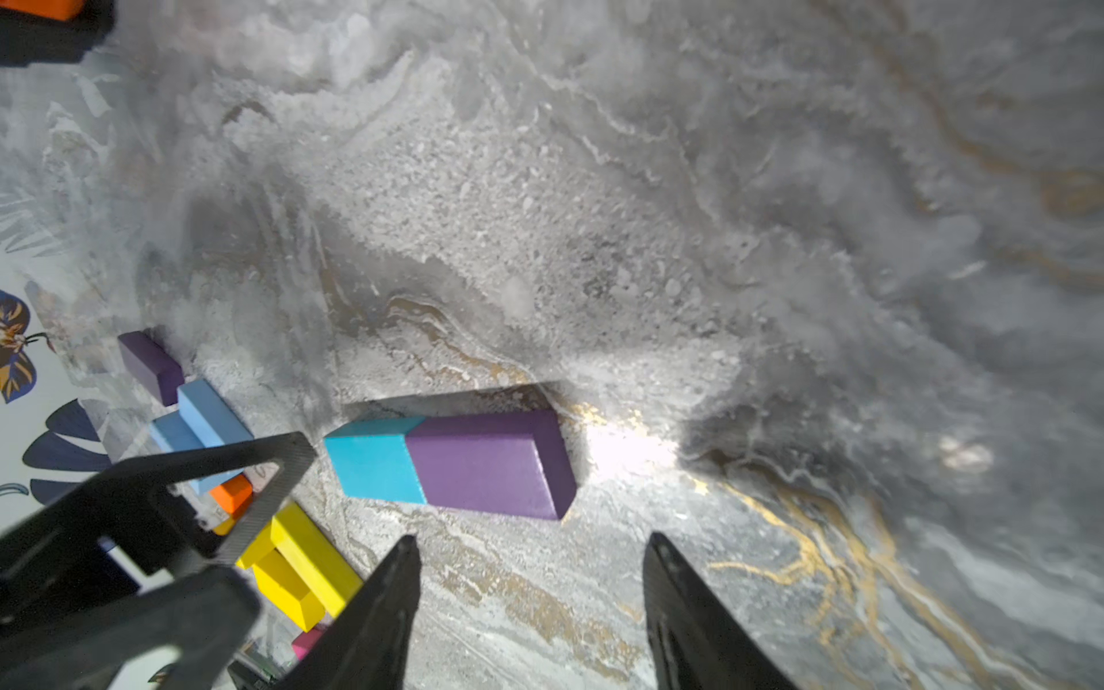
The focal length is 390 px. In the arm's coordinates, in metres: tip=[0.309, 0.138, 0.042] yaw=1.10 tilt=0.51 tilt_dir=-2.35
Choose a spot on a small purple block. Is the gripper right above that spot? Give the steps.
Small purple block: at (492, 463)
Going straight down, the gripper lands at: (594, 470)
Gap right in the picture: about -0.029 m
Gap up in the picture: about 0.002 m
Picture right, in the arm's axes = (cos(yaw), sin(yaw)) = (cos(1.10), sin(1.10)) = (0.454, 0.891)
Picture up, in the arm's axes = (-sin(yaw), cos(yaw)) = (-0.891, 0.454)
Move = gap right * picture right + gap up * picture up = -0.029 * (0.454, 0.891) + 0.002 * (-0.891, 0.454) = (-0.015, -0.025) m
Goal = tip + move = (0.309, 0.138) + (-0.015, -0.025) = (0.294, 0.113) m
Length of the move = sqrt((-0.015)^2 + (-0.025)^2) = 0.029 m
Lined up (within 0.02 m)? 0.029 >= 0.02, so no
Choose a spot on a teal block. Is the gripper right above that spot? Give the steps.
Teal block: at (365, 447)
Going straight down, the gripper lands at: (594, 470)
Gap right in the picture: about -0.093 m
Gap up in the picture: about -0.013 m, after correcting for the viewing angle (in raw pixels, the point is above the landing spot)
Picture right, in the arm's axes = (cos(yaw), sin(yaw)) = (cos(1.10), sin(1.10)) = (0.454, 0.891)
Picture up, in the arm's axes = (-sin(yaw), cos(yaw)) = (-0.891, 0.454)
Move = gap right * picture right + gap up * picture up = -0.093 * (0.454, 0.891) + (-0.013) * (-0.891, 0.454) = (-0.031, -0.089) m
Goal = tip + move = (0.309, 0.138) + (-0.031, -0.089) = (0.278, 0.049) m
Length of the move = sqrt((-0.031)^2 + (-0.089)^2) = 0.094 m
Lined up (within 0.02 m)? 0.094 >= 0.02, so no
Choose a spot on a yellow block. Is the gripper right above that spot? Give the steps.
Yellow block: at (305, 547)
Going straight down, the gripper lands at: (594, 470)
Gap right in the picture: about -0.181 m
Gap up in the picture: about -0.112 m
Picture right, in the arm's axes = (cos(yaw), sin(yaw)) = (cos(1.10), sin(1.10)) = (0.454, 0.891)
Picture up, in the arm's axes = (-sin(yaw), cos(yaw)) = (-0.891, 0.454)
Move = gap right * picture right + gap up * picture up = -0.181 * (0.454, 0.891) + (-0.112) * (-0.891, 0.454) = (0.018, -0.212) m
Goal = tip + move = (0.309, 0.138) + (0.018, -0.212) = (0.327, -0.074) m
Length of the move = sqrt(0.018^2 + (-0.212)^2) = 0.213 m
Lined up (within 0.02 m)? 0.213 >= 0.02, so no
